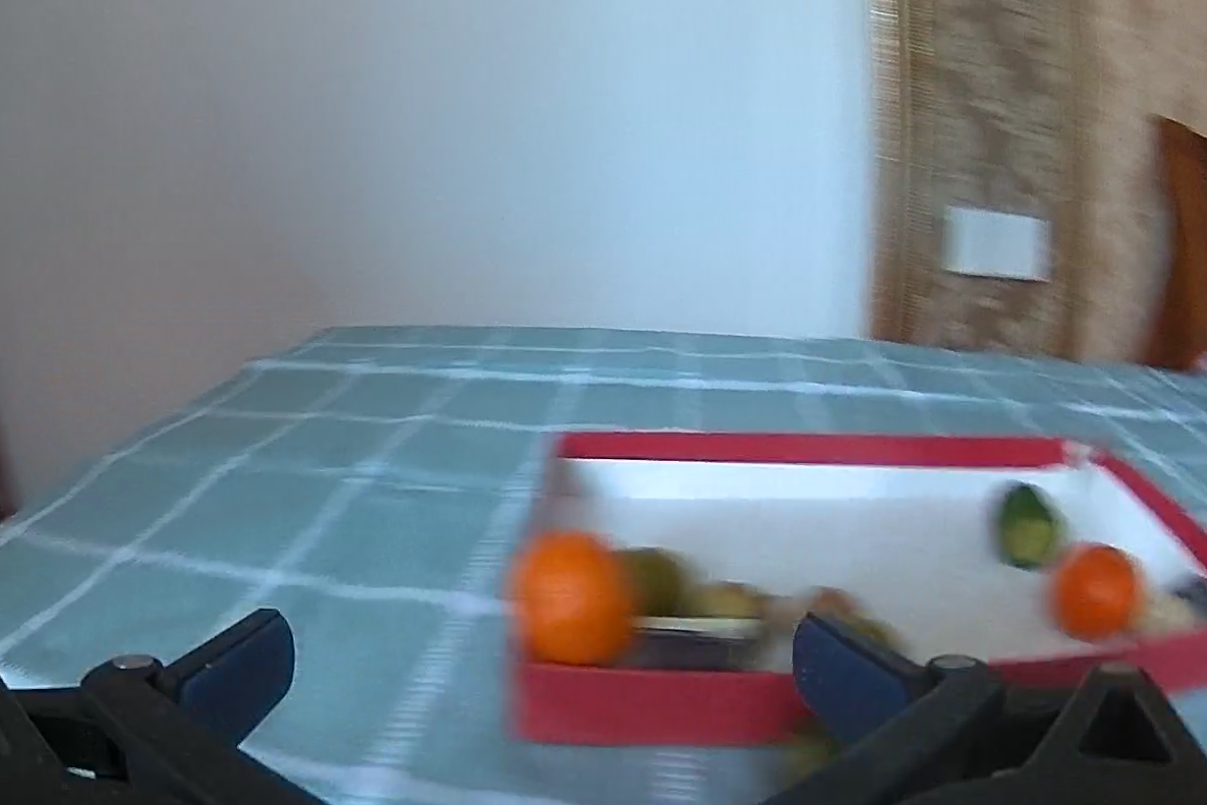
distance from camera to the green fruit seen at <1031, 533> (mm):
299
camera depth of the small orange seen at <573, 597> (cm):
21.1
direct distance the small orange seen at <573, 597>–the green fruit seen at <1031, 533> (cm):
23.6
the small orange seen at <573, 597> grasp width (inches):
1.4
